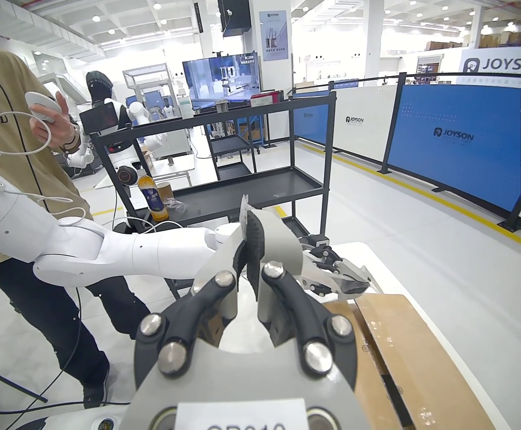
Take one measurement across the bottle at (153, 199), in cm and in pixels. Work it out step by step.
Real size ≈ 18.0 cm
Edges: (142, 176), (163, 221)
Apparent size = sqrt((163 - 142)^2 + (221 - 176)^2) = 50 px
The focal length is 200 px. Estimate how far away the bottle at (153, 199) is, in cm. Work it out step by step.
Depth = focal length * real size / apparent size = 200 * 18.0 / 50 = 72.0 cm
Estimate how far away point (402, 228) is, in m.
1.59
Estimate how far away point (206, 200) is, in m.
0.84
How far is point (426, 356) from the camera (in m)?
0.28
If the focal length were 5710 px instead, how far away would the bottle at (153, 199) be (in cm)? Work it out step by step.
Depth = focal length * real size / apparent size = 5710 * 18.0 / 50 = 2055.6 cm
